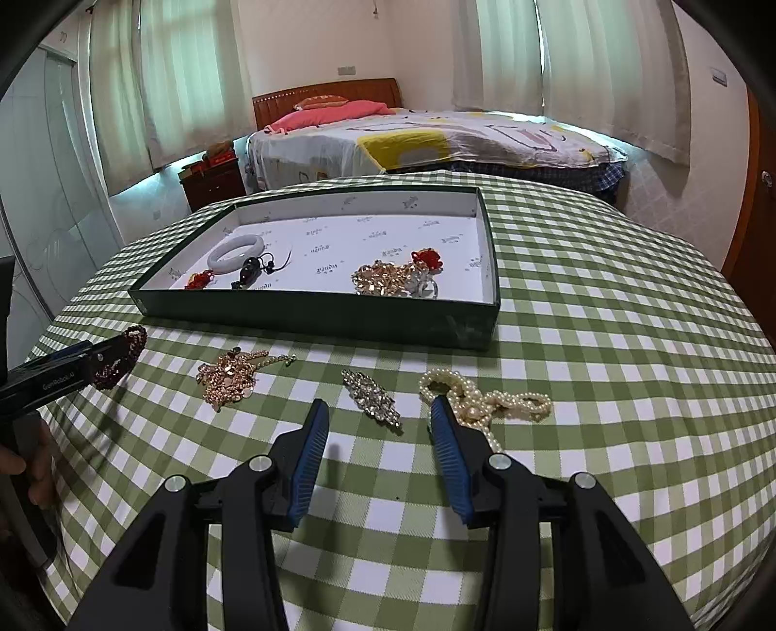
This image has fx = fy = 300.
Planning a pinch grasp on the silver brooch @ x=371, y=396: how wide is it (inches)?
0.6 inches.
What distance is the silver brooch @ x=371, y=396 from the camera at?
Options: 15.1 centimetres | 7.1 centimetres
15.1 centimetres
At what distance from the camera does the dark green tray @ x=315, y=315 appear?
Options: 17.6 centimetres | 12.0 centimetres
17.6 centimetres
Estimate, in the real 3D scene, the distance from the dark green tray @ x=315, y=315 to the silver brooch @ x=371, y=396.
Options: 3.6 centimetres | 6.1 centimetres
6.1 centimetres
